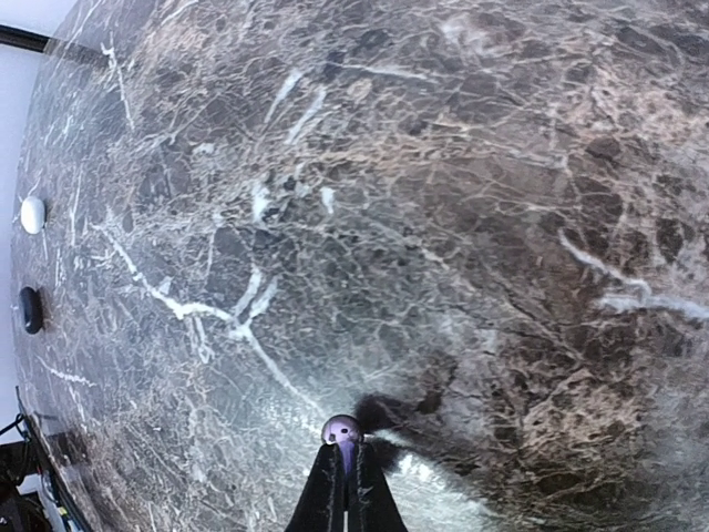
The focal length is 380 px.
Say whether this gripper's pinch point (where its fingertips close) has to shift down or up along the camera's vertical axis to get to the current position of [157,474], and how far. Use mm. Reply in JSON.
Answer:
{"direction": "down", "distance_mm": 75}

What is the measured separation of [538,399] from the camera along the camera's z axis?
8.3cm

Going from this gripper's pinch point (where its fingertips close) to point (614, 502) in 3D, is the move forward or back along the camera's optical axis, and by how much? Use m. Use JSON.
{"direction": "back", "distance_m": 0.025}

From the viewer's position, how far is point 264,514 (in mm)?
137

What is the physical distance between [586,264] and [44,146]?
21.46 inches

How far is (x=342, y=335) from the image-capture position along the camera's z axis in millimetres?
115

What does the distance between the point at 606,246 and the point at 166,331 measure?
0.18 m

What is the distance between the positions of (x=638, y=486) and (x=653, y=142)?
0.09 m

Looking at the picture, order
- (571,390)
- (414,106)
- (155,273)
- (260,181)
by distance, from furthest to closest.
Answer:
1. (155,273)
2. (260,181)
3. (414,106)
4. (571,390)

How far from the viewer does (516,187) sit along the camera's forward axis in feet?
0.28

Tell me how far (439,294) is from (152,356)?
157mm

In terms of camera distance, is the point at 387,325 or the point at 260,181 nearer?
the point at 387,325

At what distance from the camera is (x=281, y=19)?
131 millimetres

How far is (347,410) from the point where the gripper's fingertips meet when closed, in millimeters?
21

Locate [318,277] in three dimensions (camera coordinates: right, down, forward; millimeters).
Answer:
(-8, 3, 120)

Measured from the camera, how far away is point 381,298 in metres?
0.11

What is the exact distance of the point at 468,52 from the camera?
0.301ft

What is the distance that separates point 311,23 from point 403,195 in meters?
0.08

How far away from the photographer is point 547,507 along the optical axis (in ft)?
0.26

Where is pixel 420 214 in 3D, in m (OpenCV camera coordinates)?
(0.021, -0.014, 0.101)

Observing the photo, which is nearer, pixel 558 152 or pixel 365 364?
pixel 558 152

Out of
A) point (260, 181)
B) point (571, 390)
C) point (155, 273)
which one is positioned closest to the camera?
point (571, 390)

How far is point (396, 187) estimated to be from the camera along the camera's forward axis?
105 millimetres

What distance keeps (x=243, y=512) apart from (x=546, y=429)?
13.6 cm

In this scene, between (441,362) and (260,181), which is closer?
(441,362)

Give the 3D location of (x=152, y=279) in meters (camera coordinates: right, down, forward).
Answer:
(-0.099, 0.007, 0.179)

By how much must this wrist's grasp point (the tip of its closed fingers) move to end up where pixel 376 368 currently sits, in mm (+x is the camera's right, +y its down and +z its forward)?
(9, -22, 15)
